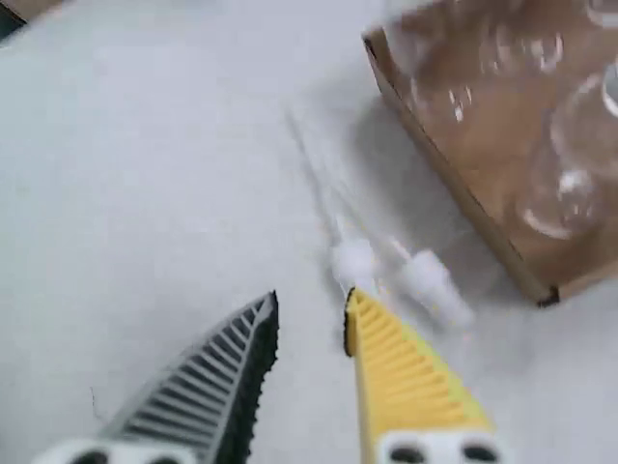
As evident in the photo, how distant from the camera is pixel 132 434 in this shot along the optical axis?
0.257 ft

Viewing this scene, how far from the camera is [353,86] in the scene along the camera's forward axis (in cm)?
25.5

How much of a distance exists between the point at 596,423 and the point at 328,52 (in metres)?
0.23

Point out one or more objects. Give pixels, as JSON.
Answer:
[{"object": "cardboard box", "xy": [454, 188]}]

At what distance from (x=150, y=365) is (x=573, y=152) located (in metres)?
0.25

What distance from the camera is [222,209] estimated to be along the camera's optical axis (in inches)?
10.26

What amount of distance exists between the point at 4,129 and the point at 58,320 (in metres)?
0.17

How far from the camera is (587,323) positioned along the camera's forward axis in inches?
7.48

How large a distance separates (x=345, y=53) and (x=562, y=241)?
16.0cm

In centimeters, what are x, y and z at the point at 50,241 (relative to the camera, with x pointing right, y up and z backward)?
(-17.5, -0.6, -29.6)

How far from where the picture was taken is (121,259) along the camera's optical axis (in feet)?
0.90

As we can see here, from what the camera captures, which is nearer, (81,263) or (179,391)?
(179,391)

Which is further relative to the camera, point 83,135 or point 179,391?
point 83,135

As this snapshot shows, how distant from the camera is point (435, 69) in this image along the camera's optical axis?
23.8cm

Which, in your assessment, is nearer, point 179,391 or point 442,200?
point 179,391

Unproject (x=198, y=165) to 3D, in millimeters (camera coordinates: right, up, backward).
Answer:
(-70, 42, -274)

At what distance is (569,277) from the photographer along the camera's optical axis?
194mm

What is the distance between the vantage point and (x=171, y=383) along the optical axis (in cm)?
9.1
